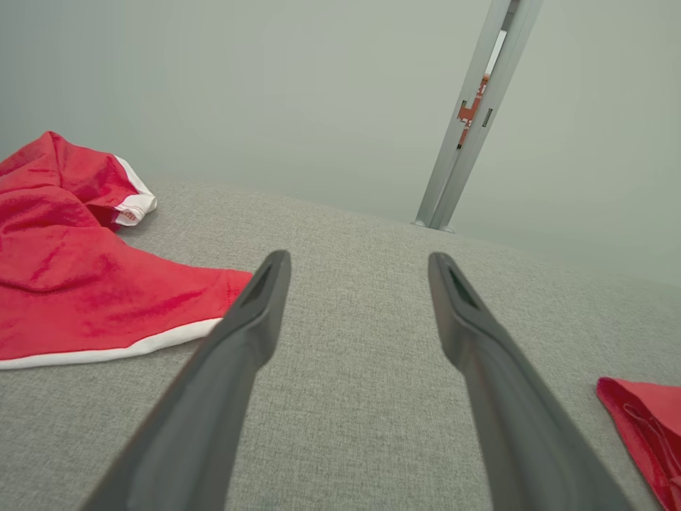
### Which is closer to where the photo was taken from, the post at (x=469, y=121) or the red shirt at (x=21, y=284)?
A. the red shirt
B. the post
A. the red shirt

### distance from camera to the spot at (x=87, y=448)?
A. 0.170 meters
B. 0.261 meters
A. 0.170 meters

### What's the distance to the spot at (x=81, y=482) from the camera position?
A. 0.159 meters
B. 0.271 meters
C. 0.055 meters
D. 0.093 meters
A. 0.159 meters

